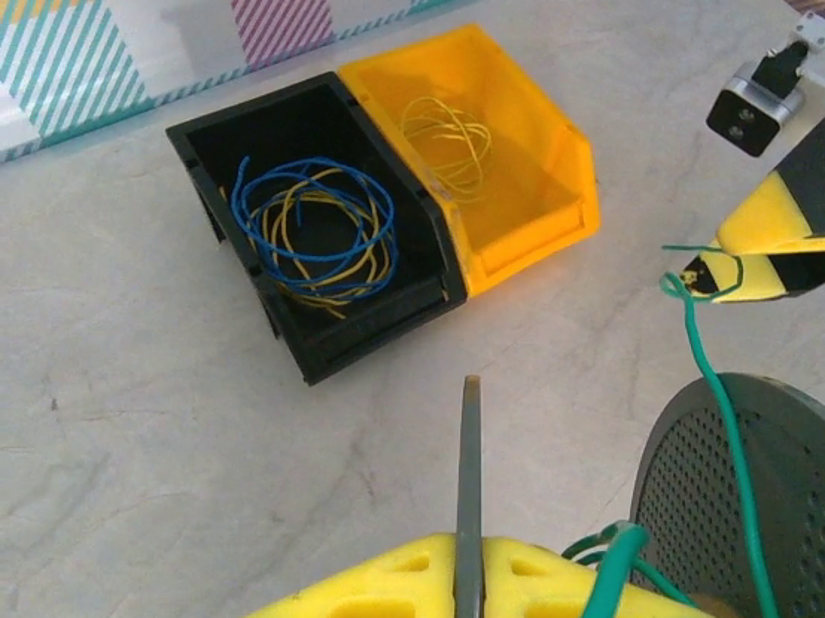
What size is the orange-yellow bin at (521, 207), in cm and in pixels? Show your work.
Physical size ≈ 18.3 cm
Edges: (424, 42), (549, 253)
Apparent size = √((549 − 424)² + (253 − 42)²) = 245 px
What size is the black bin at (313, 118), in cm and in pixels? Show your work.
Physical size ≈ 18.3 cm
Edges: (260, 98), (392, 339)
Apparent size = √((392 − 260)² + (339 − 98)²) = 275 px
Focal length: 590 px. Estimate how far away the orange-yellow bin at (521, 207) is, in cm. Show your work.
Distance from the camera = focal length × physical size ÷ apparent size = 590 × 18.3 ÷ 245 = 44.1 cm
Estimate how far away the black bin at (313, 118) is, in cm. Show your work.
Distance from the camera = focal length × physical size ÷ apparent size = 590 × 18.3 ÷ 275 = 39.3 cm
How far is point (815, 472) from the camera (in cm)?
10.5
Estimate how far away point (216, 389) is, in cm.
37.8
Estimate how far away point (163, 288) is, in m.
0.405
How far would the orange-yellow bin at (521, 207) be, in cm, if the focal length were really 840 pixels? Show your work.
Distance from the camera = focal length × physical size ÷ apparent size = 840 × 18.3 ÷ 245 = 62.7 cm
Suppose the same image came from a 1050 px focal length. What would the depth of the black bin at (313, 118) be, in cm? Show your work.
Distance from the camera = focal length × physical size ÷ apparent size = 1050 × 18.3 ÷ 275 = 69.9 cm
